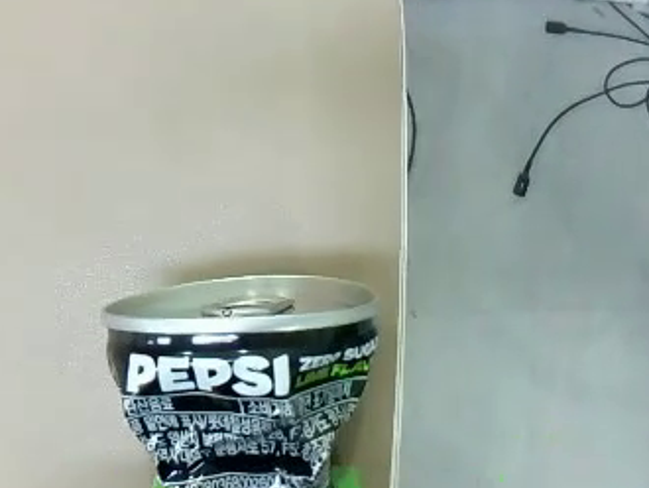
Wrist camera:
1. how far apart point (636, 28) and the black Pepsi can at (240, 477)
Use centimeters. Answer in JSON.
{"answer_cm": 113.6}
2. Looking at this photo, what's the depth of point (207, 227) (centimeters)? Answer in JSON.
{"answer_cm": 15.9}
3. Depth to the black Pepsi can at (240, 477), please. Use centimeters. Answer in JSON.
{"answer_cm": 10.9}
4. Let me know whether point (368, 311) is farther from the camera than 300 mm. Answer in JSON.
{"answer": false}
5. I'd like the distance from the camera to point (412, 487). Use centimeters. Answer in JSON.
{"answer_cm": 107.3}
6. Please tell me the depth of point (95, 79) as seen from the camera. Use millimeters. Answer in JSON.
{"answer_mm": 157}
